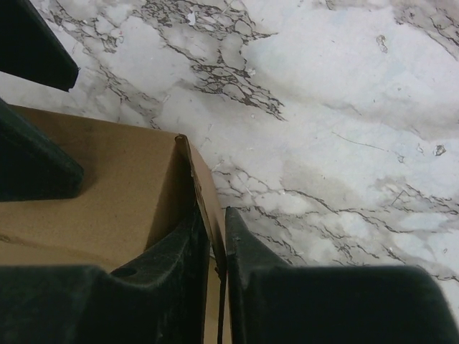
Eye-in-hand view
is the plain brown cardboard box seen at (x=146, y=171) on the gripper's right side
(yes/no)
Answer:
No.
